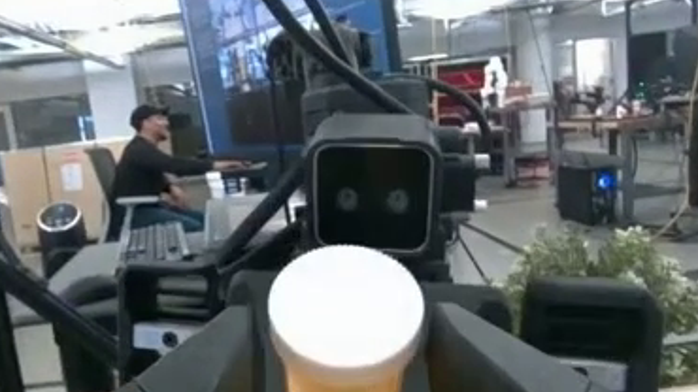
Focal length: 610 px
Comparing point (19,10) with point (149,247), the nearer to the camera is point (149,247).
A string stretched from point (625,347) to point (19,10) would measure 5.02 m.
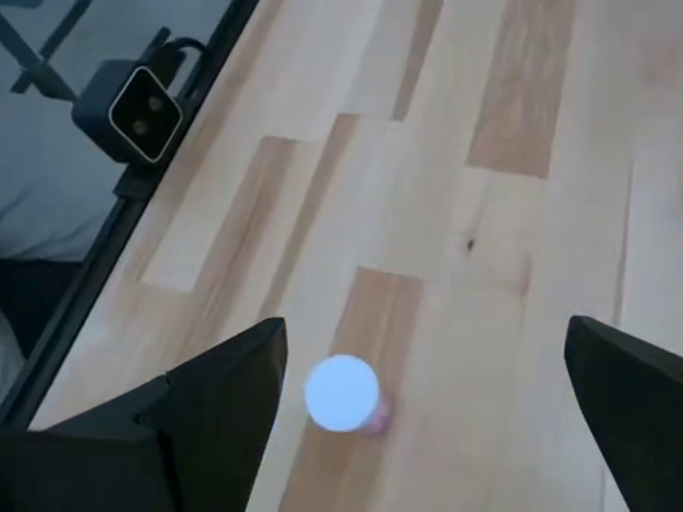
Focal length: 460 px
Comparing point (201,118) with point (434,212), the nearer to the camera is point (434,212).
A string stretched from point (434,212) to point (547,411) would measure 0.12 m.
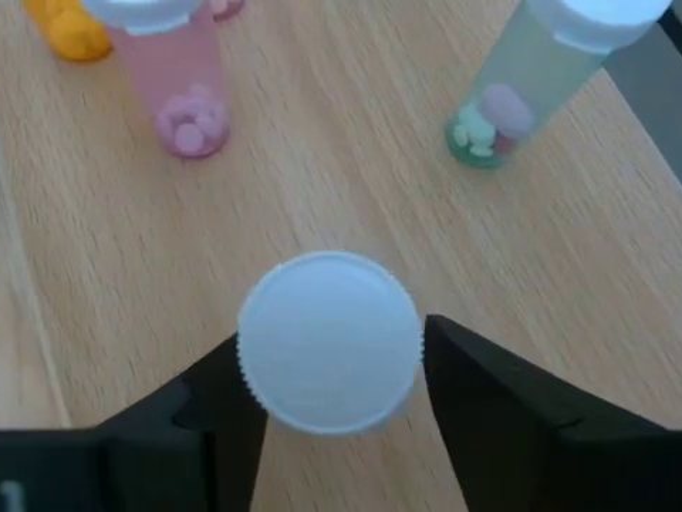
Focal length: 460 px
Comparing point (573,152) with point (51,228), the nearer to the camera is point (51,228).
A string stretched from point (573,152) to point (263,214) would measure 0.10 m.
